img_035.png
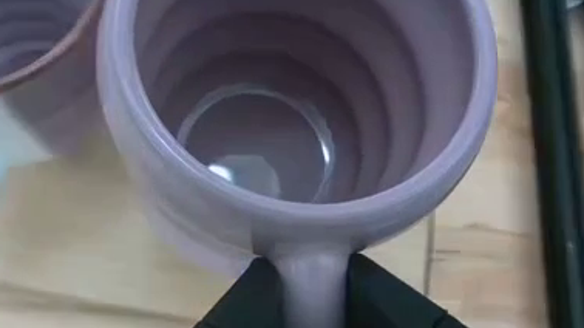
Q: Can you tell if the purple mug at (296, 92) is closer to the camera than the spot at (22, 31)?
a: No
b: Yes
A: b
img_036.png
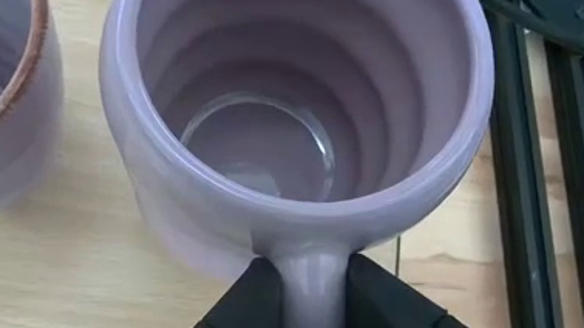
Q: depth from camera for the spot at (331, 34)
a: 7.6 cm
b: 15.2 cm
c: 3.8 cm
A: b
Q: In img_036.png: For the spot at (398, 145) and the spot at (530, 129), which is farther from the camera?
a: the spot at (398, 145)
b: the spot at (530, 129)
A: b
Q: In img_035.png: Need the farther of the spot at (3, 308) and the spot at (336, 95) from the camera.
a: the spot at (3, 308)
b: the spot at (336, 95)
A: a
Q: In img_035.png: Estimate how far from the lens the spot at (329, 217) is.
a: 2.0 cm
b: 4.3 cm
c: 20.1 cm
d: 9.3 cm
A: d
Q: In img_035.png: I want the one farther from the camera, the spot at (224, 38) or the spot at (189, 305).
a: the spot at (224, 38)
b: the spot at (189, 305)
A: b
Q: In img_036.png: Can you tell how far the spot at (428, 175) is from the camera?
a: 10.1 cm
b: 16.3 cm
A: a
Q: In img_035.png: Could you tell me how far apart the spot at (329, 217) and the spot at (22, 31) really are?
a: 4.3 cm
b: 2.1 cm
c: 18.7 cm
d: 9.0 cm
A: c
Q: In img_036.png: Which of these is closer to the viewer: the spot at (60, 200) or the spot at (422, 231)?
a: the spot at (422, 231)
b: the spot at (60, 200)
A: b
